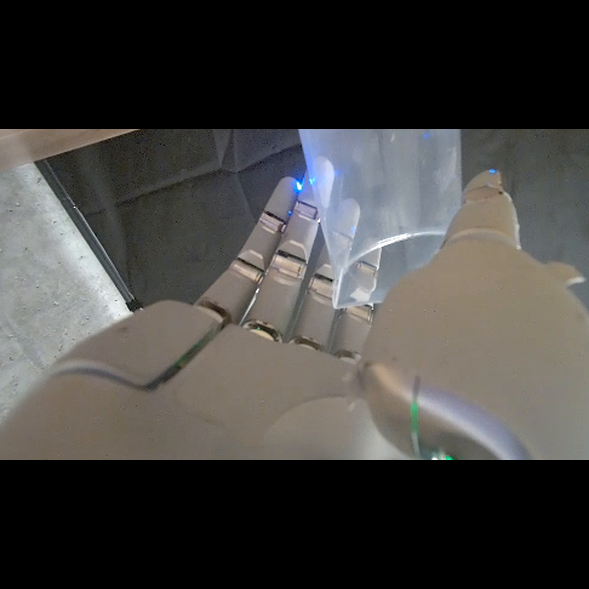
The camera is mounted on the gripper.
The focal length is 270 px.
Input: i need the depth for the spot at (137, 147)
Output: Roughly 22.0 inches.
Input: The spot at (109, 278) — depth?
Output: Roughly 28.3 inches.
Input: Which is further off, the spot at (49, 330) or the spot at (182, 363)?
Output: The spot at (49, 330).
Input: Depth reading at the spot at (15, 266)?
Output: Roughly 22.6 inches.
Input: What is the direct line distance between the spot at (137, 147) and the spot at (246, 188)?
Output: Roughly 8.7 inches.
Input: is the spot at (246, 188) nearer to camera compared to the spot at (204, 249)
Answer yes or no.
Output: Yes.
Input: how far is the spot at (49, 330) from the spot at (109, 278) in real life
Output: Roughly 6.1 inches.
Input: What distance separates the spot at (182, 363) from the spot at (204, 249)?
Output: Roughly 23.6 inches.
